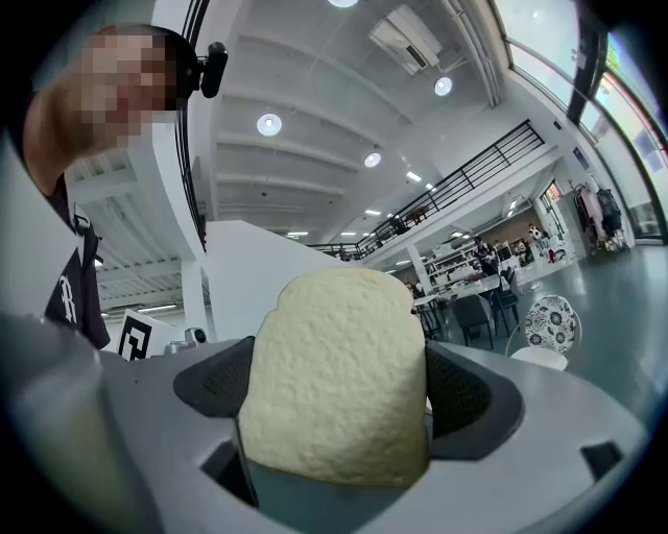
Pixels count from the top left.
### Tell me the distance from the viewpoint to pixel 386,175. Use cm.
577.3

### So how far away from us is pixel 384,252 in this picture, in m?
6.012

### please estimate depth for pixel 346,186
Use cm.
694.0

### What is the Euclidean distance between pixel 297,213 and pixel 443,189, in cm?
627.8

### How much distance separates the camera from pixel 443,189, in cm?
410.4

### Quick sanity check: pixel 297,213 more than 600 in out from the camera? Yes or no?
no

